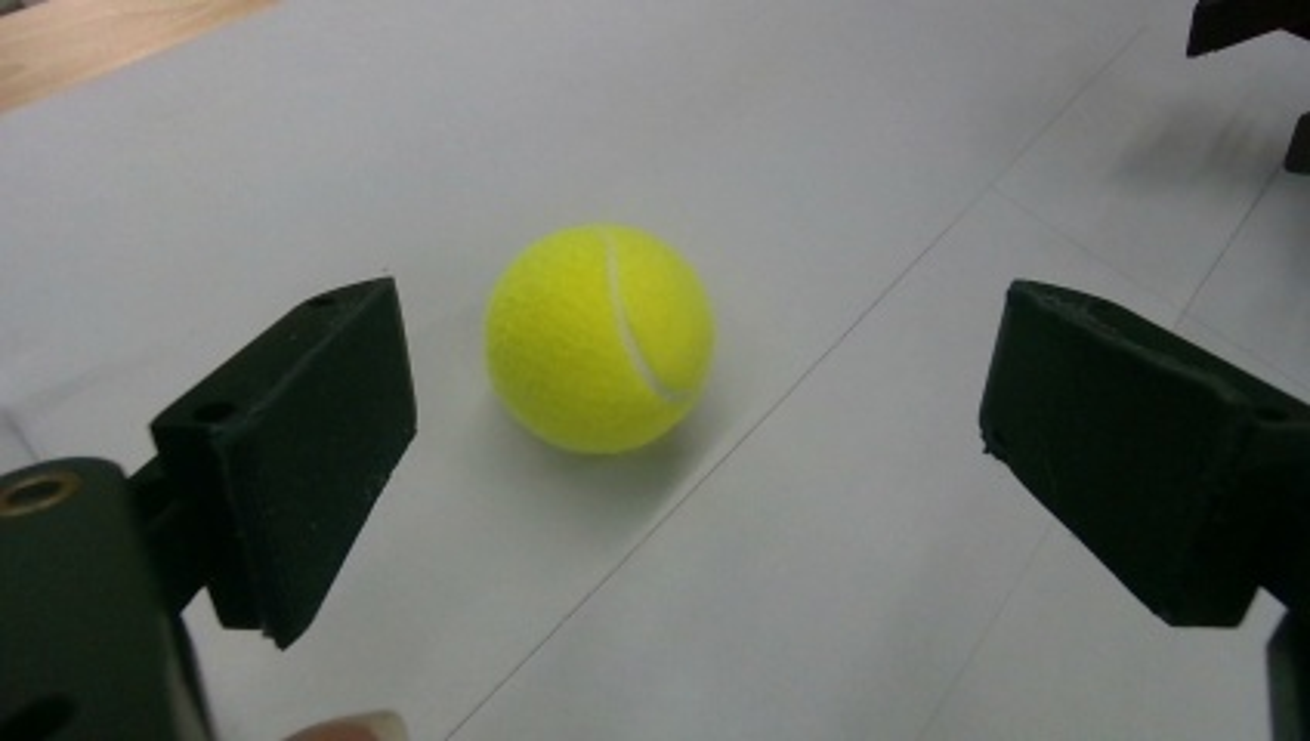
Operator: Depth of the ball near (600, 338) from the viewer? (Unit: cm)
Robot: I'd estimate 17.0 centimeters.
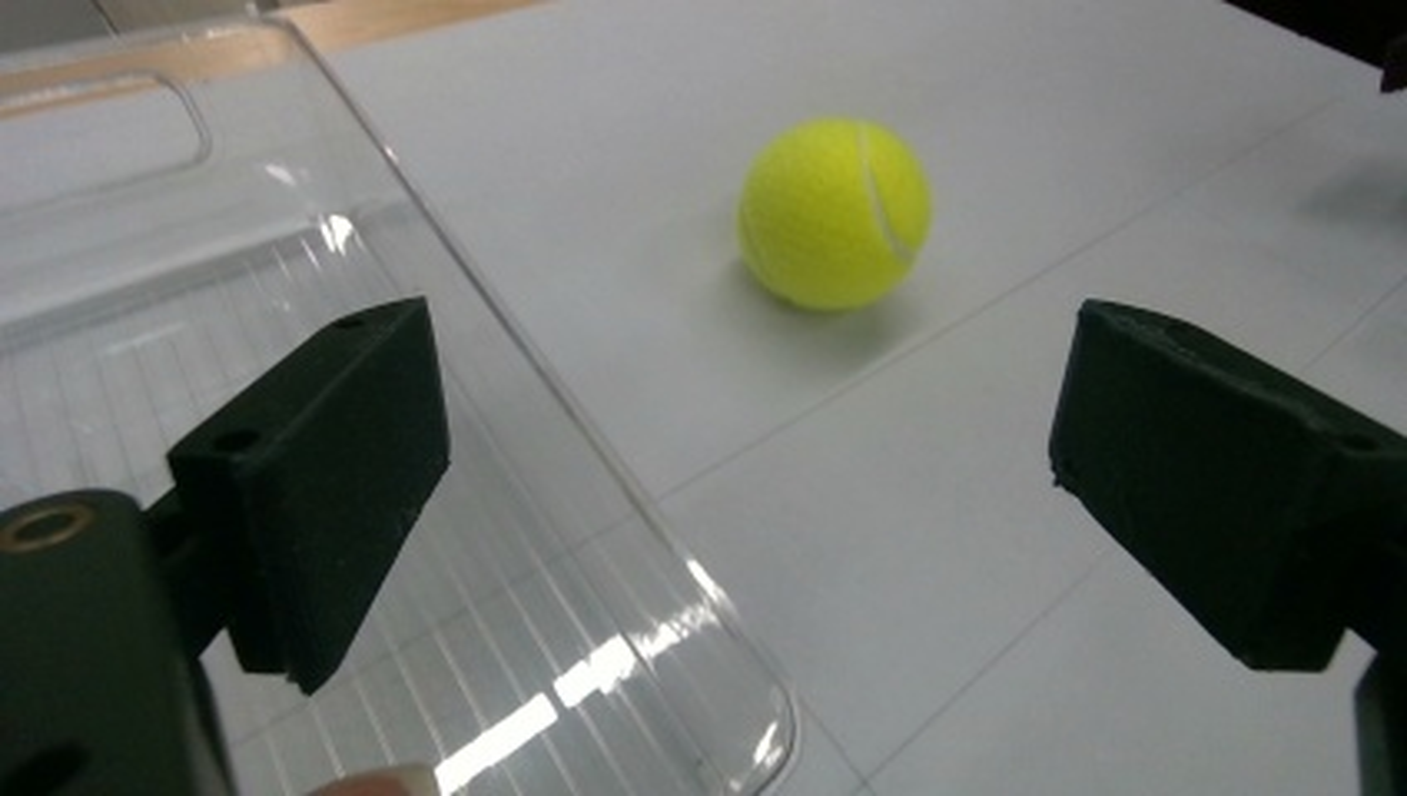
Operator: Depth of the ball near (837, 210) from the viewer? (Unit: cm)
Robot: I'd estimate 22.8 centimeters.
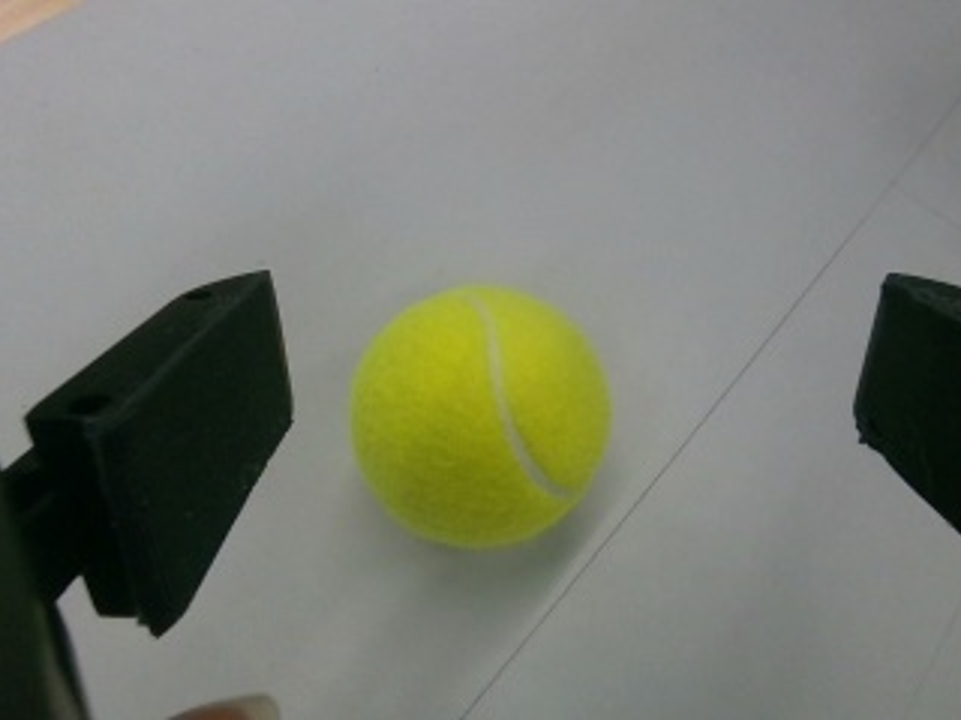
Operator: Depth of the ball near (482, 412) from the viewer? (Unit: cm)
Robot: I'd estimate 14.2 centimeters.
